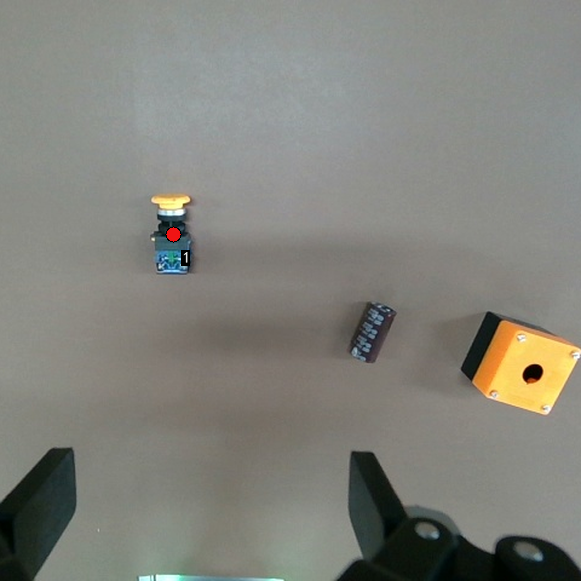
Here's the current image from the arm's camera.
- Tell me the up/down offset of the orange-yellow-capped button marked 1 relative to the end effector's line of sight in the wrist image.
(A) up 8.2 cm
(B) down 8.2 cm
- (A) up 8.2 cm
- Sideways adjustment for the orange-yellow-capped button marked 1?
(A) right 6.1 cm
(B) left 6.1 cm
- (B) left 6.1 cm
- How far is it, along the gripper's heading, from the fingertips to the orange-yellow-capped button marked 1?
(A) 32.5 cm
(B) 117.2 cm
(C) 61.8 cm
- (A) 32.5 cm
